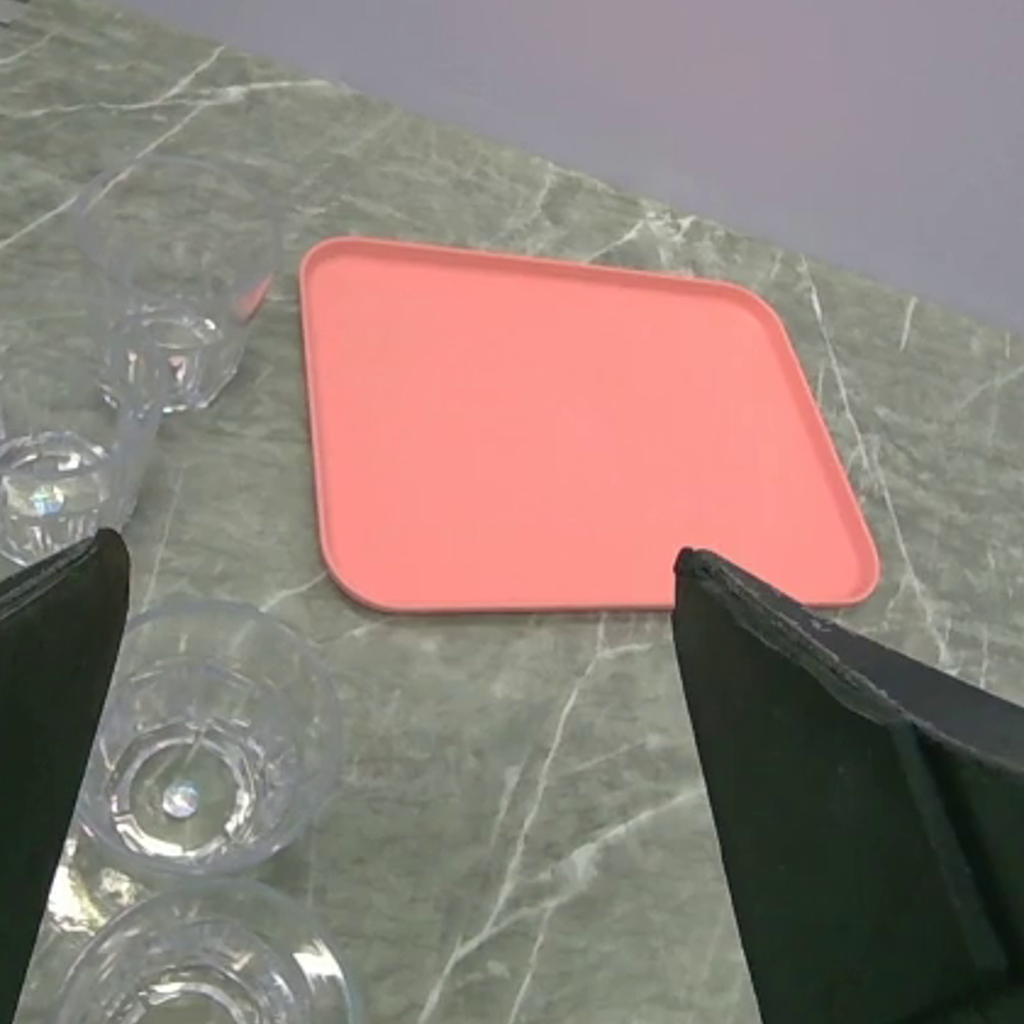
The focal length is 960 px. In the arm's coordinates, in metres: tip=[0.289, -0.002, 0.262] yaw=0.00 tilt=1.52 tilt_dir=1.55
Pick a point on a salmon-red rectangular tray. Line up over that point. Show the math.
Salmon-red rectangular tray: pixel (532, 423)
Where the gripper would land: (207, 892)
Gap right in the image ≈ 0.134 m
Gap up in the image ≈ 0.239 m
Image right, in the arm's axes = (cos(yaw), sin(yaw)) = (cos(0.00), sin(0.00)) = (1.000, 0.000)
Image up, in the arm's axes = (-sin(yaw), cos(yaw)) = (0.000, 1.000)
Move = gap right · image right + gap up · image up = 0.134 · (1.000, 0.000) + 0.239 · (0.000, 1.000) = (0.134, 0.239) m
Target = tip + move = (0.289, -0.002) + (0.134, 0.239) = (0.423, 0.237) m
Length of the move = √(0.134² + 0.239²) = 0.274 m
Lined up before moving (within 0.02 m)? 0.274 ≥ 0.02, so no
